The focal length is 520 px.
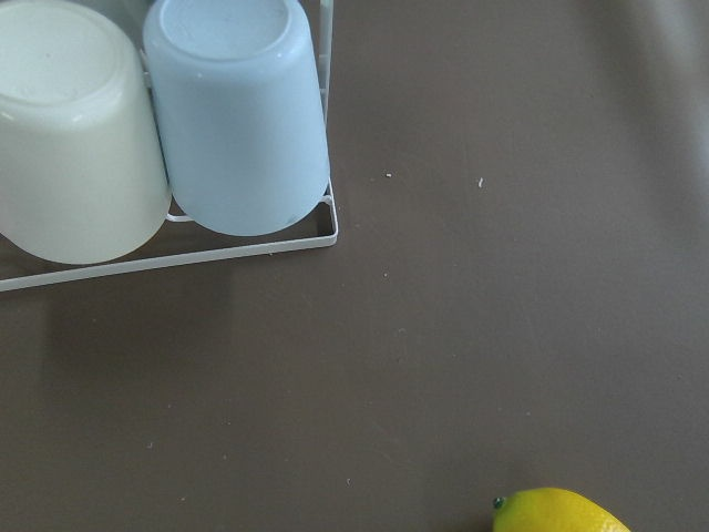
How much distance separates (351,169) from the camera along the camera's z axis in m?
0.344

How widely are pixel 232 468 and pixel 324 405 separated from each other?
6.0cm

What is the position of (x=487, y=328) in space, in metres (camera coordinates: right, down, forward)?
(0.083, 0.037, 0.323)

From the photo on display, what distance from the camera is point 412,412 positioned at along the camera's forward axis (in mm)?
303

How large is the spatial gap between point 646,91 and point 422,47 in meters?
0.173

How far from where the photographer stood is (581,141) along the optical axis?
0.369 meters

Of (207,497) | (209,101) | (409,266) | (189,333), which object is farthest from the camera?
(409,266)

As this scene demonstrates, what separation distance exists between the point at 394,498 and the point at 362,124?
23.8cm

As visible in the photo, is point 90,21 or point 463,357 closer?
point 90,21

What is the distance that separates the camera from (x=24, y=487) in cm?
27.1

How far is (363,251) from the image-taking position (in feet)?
1.078

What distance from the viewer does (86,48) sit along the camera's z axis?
0.173 metres

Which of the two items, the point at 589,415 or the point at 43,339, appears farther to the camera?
the point at 589,415

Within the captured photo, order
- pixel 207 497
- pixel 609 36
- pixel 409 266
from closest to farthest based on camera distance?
pixel 207 497 → pixel 409 266 → pixel 609 36

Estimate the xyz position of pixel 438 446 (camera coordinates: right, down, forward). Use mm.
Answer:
(48, 103, 299)

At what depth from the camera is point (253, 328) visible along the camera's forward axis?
0.307 m

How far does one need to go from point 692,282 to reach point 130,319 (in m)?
0.363

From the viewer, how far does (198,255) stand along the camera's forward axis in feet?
1.013

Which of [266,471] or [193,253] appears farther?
[193,253]

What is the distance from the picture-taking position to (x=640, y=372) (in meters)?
0.325

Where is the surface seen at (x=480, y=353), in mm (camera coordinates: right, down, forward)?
(77, 52, 317)

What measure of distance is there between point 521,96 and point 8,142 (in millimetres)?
324

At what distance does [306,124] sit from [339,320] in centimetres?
14.3
